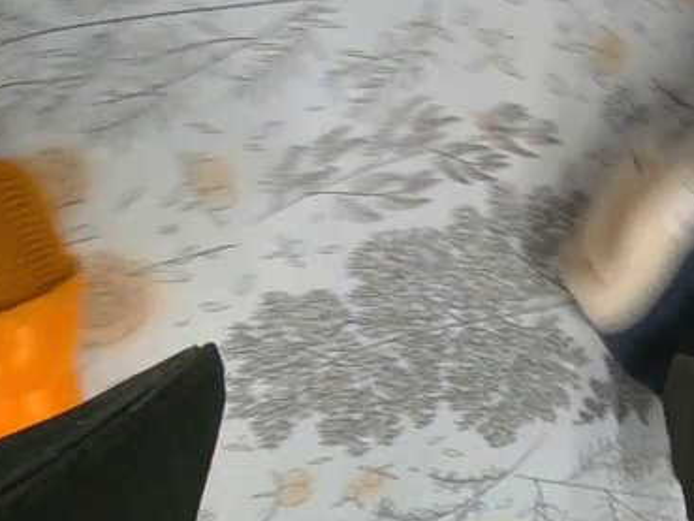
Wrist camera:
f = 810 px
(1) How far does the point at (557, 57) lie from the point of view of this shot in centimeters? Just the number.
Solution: 27.7
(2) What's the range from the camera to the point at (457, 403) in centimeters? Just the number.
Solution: 30.8
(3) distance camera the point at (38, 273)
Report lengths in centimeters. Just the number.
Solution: 21.1
